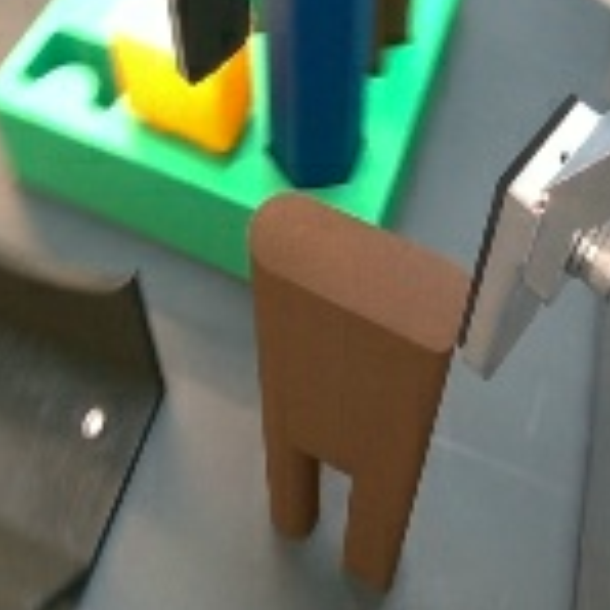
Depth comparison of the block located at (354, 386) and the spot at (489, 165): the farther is the spot at (489, 165).
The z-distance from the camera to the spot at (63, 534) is 0.291 m.
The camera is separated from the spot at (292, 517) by 0.284 m.
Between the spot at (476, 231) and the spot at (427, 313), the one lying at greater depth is the spot at (476, 231).
